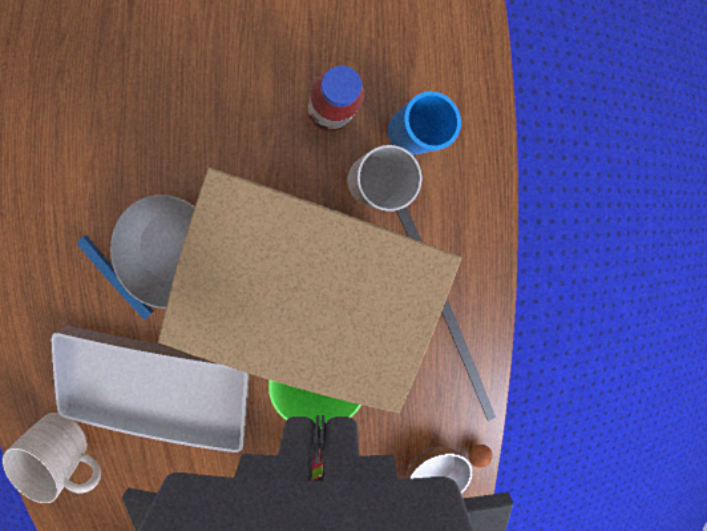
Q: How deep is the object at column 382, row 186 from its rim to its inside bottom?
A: ~7 centimeters
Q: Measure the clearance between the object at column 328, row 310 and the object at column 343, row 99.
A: ~7 centimeters
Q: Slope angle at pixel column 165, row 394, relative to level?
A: ~0°
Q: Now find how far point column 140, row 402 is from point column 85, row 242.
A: ~18 centimeters
